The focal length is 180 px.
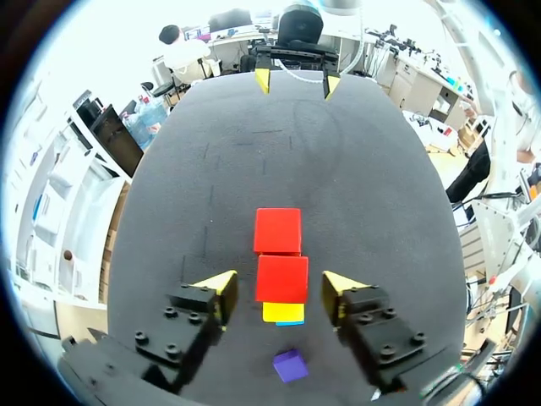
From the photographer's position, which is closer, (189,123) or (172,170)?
(172,170)

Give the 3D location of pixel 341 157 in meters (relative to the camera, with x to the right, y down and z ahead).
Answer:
(0.111, -0.088, 0.296)

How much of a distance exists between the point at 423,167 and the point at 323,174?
0.249m

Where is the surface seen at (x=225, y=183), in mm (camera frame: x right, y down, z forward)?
(-87, -37, 277)

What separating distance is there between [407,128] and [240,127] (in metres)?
0.422

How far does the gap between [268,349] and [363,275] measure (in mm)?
157

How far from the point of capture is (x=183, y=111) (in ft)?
1.318

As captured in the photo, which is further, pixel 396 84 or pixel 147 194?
pixel 396 84

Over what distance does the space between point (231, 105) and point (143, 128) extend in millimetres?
1708

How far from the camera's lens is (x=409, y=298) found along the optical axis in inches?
7.16

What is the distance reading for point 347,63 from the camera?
73.50 inches

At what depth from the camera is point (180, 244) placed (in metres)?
0.232

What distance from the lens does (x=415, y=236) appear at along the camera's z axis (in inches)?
8.81

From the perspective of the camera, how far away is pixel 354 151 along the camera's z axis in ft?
0.994

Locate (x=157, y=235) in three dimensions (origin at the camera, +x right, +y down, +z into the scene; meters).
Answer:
(-0.197, 0.047, 0.238)

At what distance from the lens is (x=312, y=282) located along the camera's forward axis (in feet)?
0.676

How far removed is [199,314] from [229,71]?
3.006 meters

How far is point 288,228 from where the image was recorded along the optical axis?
4.55 inches

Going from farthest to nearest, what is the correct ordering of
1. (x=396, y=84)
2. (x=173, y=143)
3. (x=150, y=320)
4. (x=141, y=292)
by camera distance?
(x=396, y=84)
(x=173, y=143)
(x=141, y=292)
(x=150, y=320)

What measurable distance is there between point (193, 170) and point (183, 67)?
5.759 ft

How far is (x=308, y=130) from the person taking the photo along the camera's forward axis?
12.99 inches

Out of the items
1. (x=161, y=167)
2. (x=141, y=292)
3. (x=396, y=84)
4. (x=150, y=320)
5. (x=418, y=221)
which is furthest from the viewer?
(x=396, y=84)

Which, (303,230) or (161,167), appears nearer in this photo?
(303,230)
